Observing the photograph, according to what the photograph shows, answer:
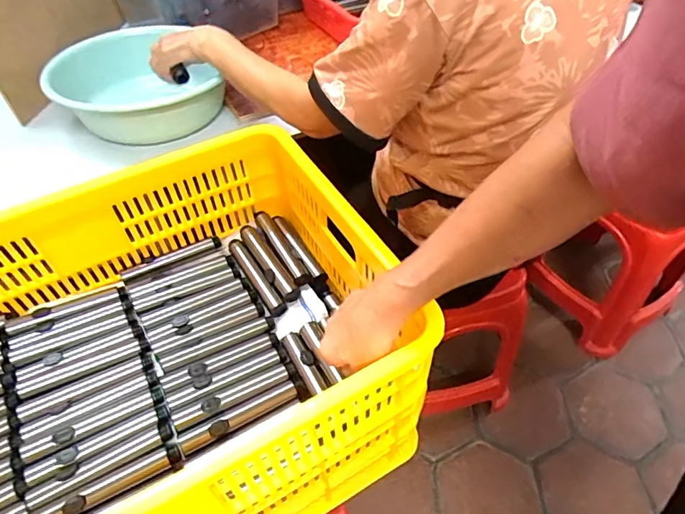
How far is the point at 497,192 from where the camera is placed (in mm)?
366

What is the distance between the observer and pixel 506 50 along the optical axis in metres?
0.49

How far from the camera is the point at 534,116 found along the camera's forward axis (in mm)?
540

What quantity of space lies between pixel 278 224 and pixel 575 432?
885 mm

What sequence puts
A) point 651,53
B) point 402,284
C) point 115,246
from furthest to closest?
point 115,246, point 402,284, point 651,53

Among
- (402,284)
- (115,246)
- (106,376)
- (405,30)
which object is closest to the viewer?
(402,284)

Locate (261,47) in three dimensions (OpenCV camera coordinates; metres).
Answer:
(-0.171, -0.444, 1.014)

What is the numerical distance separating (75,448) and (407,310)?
0.40 meters

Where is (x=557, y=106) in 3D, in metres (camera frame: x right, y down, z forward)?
(0.242, -0.170, 0.539)

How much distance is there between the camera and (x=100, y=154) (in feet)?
2.76

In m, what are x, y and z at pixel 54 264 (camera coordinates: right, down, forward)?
(-0.393, 0.010, 0.652)

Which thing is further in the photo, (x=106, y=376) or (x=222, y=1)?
(x=222, y=1)

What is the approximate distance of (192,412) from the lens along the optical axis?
544 millimetres

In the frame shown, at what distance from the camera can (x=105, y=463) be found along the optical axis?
515 millimetres

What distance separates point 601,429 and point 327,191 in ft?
3.14

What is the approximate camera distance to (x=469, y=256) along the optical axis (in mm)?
385

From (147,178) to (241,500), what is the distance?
0.41 meters

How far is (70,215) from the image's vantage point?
615mm

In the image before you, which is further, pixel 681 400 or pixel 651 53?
pixel 681 400

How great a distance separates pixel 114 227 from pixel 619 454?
114.2cm

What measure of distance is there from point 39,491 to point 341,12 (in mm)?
1005

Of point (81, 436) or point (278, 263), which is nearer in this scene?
point (81, 436)

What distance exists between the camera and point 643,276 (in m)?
1.15
